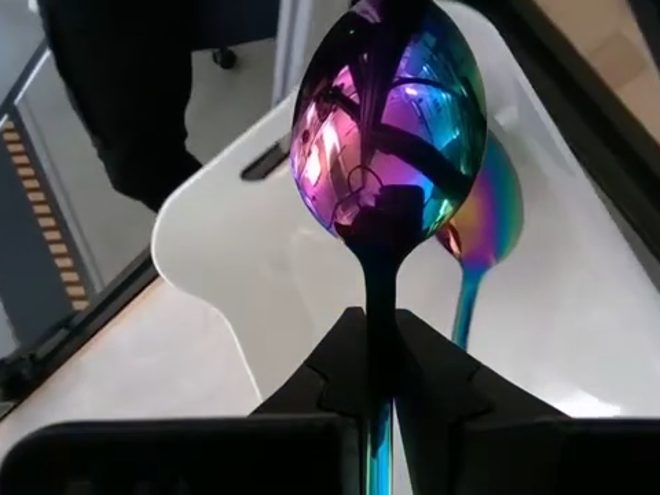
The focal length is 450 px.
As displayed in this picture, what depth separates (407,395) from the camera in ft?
0.26

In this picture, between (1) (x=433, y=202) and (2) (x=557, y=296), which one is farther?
(2) (x=557, y=296)

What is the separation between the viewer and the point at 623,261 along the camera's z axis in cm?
16.9

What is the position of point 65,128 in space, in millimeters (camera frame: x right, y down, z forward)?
(-955, -429, 1616)

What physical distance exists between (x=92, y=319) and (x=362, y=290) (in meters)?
0.21

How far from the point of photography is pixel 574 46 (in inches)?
7.13

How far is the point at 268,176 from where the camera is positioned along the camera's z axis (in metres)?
0.18

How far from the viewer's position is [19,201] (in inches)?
67.82

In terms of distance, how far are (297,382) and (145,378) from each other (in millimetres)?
263

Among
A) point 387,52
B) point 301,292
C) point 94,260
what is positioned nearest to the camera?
point 387,52

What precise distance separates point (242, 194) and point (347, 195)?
9.9 cm

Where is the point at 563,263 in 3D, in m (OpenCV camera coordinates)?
(0.095, 0.006, 0.179)

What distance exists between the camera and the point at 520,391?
66mm

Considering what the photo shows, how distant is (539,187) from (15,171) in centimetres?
206.5

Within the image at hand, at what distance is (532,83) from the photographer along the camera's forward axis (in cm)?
18.6

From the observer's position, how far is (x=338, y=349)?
0.266 feet

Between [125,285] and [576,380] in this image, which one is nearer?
[576,380]
